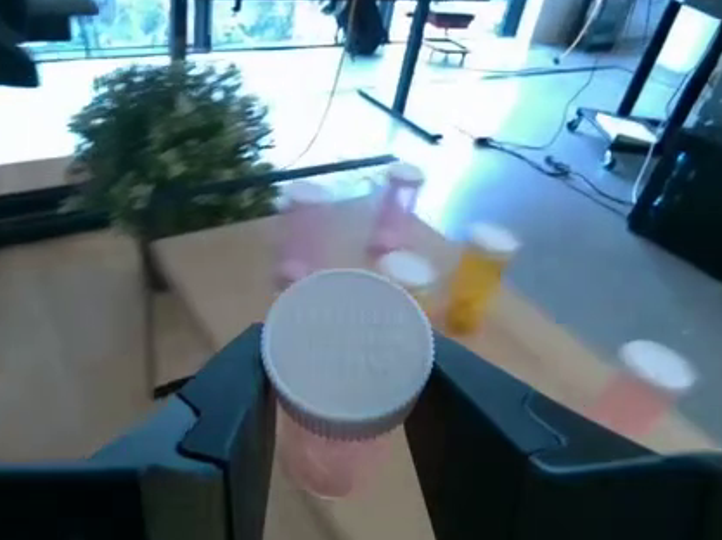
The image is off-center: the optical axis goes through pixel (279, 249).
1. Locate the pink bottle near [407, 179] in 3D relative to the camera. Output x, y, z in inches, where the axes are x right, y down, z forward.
2.8, -1.7, 13.7
